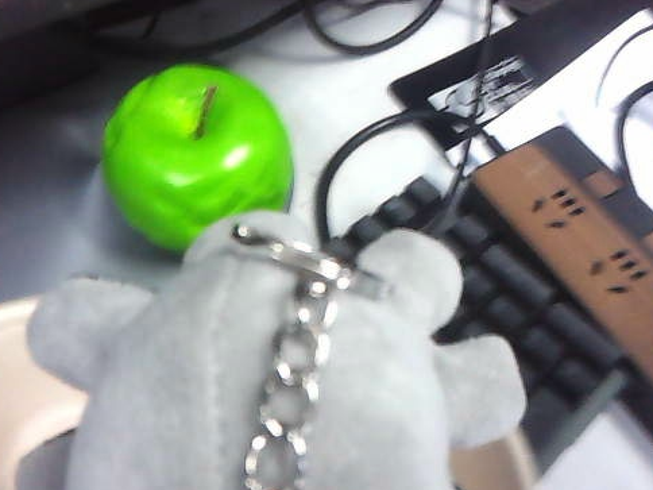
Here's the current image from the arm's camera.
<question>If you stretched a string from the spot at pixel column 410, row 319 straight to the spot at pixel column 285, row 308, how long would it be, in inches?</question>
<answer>0.9 in</answer>
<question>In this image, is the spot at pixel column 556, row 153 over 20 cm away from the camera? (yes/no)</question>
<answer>yes</answer>
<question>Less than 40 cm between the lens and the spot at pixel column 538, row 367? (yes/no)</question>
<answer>yes</answer>
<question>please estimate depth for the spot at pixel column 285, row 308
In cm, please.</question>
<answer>9.4 cm</answer>
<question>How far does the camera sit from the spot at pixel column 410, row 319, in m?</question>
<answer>0.102 m</answer>
